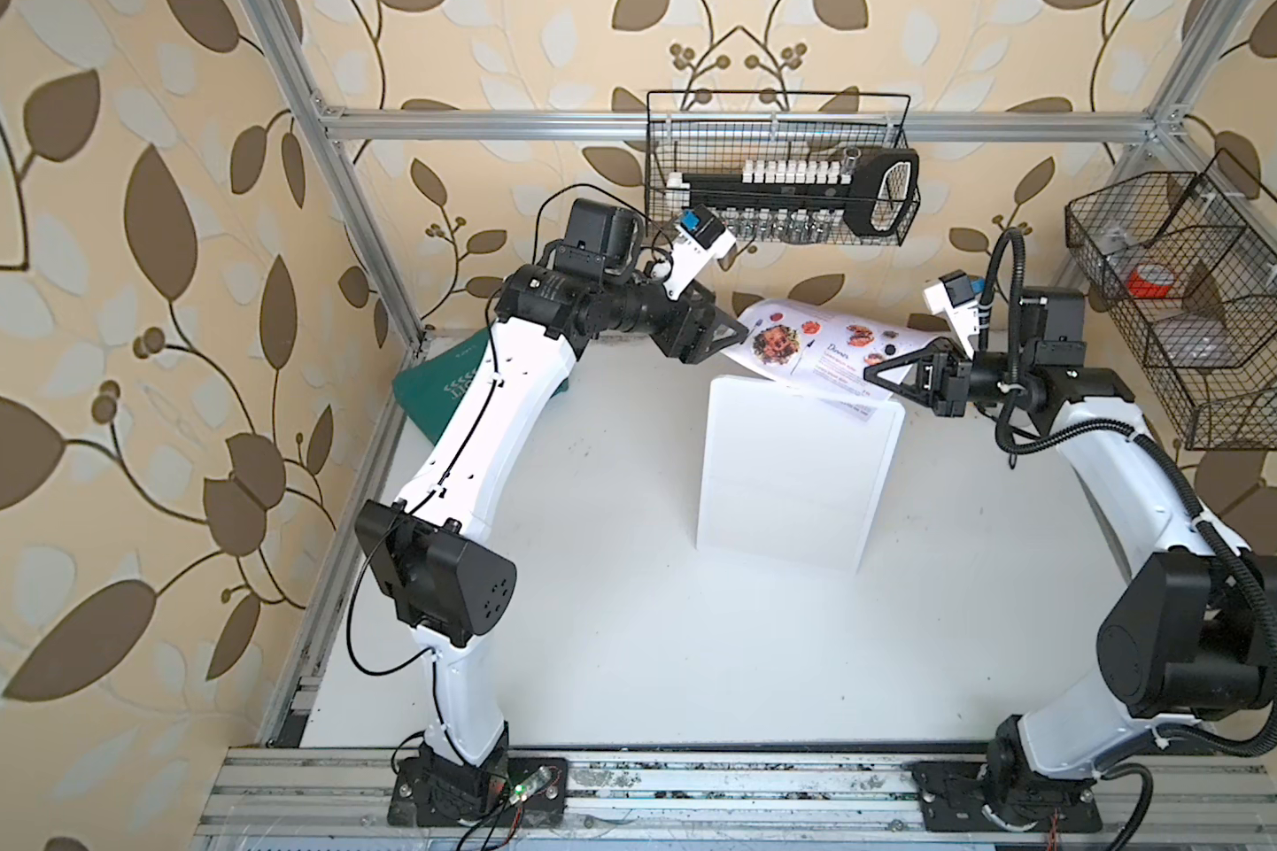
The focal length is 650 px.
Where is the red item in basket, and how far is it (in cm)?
(1145, 280), 82.2 cm
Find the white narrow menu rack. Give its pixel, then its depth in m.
(775, 453), 0.793 m
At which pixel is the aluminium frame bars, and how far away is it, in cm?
(1164, 125), 90.5 cm
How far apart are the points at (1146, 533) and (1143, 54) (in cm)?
73.2
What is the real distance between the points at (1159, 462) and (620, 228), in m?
0.50
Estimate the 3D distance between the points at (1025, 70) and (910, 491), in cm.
61.8
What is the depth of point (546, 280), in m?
0.56
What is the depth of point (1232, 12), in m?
0.80
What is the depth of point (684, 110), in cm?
93.3
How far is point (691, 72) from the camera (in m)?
0.89
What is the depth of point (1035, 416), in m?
0.63
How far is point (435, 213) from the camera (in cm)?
106.8
